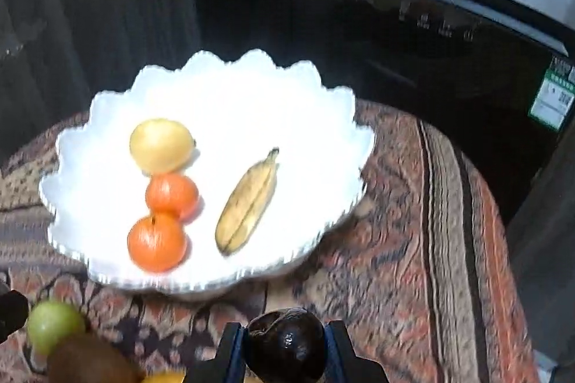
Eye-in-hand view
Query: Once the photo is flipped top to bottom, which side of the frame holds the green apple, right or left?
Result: left
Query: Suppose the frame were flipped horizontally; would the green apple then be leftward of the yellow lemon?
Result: no
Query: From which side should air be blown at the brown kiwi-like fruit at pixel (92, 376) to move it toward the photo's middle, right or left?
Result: left
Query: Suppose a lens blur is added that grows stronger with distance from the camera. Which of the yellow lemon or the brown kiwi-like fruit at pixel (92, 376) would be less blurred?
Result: the brown kiwi-like fruit
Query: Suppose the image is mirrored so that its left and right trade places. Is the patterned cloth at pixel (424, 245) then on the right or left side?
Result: left
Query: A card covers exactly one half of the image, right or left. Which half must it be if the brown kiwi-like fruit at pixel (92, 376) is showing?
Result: right
